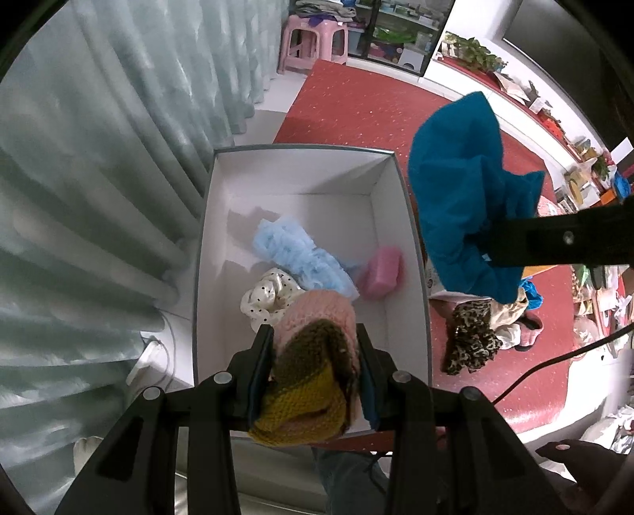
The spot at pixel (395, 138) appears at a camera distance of 38 cm.
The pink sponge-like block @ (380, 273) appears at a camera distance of 24 cm.
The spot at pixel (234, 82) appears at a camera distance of 73 cm.
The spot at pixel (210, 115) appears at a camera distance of 72 cm.
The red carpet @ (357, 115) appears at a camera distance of 39 cm.
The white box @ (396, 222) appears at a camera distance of 26 cm.
